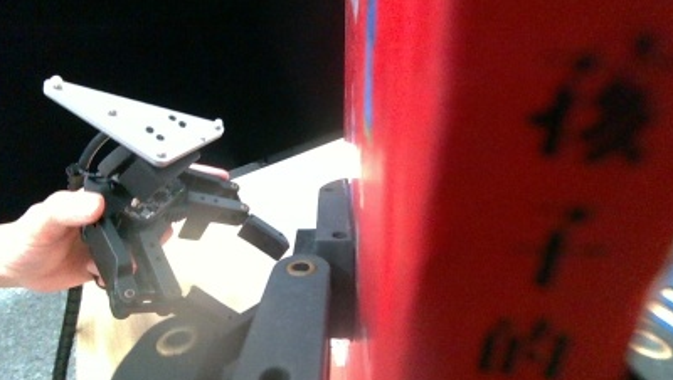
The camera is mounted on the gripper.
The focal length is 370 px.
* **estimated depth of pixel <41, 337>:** 111 centimetres
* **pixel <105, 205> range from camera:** 22 centimetres
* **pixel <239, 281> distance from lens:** 37 centimetres
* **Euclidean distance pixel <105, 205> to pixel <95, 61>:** 68 centimetres
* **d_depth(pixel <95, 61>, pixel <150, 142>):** 53 centimetres
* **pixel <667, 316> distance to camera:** 29 centimetres
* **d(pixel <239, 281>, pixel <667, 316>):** 37 centimetres
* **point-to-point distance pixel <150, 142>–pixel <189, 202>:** 7 centimetres
